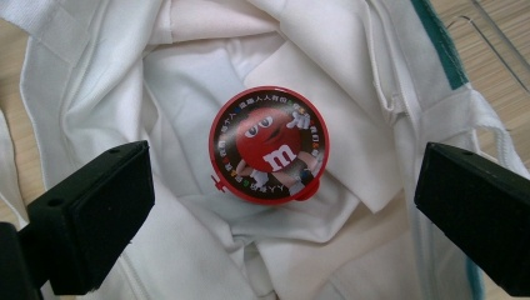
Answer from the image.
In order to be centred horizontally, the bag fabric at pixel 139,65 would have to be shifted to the right.
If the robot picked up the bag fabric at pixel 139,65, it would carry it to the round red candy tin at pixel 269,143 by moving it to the right in the frame.
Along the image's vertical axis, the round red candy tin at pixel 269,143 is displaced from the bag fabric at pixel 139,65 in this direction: down.
